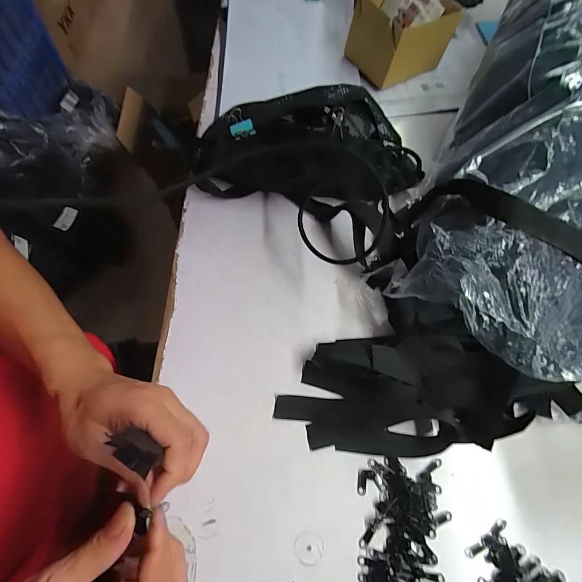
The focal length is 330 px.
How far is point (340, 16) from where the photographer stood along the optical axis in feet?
2.00

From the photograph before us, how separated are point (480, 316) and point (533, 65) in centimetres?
29.5

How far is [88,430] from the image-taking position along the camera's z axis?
242mm

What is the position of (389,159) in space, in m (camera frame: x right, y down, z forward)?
(0.115, -0.154, 0.397)

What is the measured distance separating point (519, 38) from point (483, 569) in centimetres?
56.9

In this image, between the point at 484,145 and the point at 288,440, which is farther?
the point at 484,145

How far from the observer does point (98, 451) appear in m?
0.24

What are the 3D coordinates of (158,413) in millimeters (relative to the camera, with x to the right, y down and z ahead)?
(-99, 91, 245)

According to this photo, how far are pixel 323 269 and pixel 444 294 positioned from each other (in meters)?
0.15

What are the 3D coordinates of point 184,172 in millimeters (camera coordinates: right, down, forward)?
(-326, -358, 1019)

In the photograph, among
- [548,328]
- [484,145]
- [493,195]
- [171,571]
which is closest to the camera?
[171,571]

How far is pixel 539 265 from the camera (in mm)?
299

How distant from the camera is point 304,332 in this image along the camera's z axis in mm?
374

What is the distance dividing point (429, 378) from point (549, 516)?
0.546 ft

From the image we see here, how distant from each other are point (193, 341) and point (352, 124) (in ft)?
1.00

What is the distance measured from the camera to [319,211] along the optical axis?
433 mm

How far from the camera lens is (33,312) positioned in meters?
0.30

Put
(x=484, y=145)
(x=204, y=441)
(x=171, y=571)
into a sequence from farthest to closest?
(x=484, y=145) → (x=204, y=441) → (x=171, y=571)

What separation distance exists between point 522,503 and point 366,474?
0.490ft

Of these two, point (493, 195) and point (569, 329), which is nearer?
point (569, 329)

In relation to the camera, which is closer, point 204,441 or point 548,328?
point 204,441

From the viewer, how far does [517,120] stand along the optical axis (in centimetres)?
36.8

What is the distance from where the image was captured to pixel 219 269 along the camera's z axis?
40.3cm
